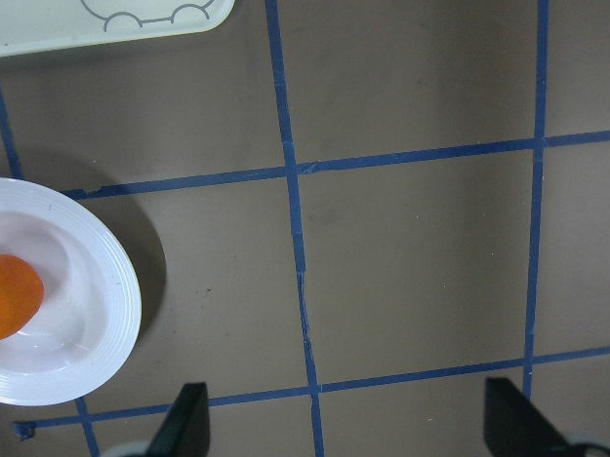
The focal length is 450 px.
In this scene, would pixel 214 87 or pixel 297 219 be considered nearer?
pixel 214 87

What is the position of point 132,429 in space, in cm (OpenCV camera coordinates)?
(-18.8, 21.9, 49.6)

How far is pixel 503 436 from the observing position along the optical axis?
5.15 inches

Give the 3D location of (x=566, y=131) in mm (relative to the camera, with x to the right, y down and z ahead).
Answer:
(248, -93, 427)

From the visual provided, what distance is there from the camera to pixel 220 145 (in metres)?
0.41

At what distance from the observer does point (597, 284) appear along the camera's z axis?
0.47m

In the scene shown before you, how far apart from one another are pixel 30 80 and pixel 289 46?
224mm

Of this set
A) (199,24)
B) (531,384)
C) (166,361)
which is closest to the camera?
(199,24)

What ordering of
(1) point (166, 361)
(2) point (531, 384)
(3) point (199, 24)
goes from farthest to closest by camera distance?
(2) point (531, 384) > (1) point (166, 361) > (3) point (199, 24)

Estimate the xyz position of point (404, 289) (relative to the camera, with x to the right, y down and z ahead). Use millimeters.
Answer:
(102, 63, 465)

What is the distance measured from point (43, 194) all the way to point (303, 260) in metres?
0.24

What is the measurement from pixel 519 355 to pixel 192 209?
38.1 cm

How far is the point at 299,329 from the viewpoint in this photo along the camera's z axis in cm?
47.2

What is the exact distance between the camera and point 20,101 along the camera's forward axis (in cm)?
39.4

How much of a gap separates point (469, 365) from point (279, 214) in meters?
0.27

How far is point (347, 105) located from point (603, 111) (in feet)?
0.80

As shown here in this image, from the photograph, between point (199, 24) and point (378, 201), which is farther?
point (378, 201)

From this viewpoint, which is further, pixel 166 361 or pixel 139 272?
pixel 166 361

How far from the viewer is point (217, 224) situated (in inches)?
17.13

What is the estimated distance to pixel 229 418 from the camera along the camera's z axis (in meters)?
0.50

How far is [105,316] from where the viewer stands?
43.2 centimetres

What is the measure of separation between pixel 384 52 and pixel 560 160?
0.662 feet

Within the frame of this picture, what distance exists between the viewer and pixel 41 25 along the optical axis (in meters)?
0.38
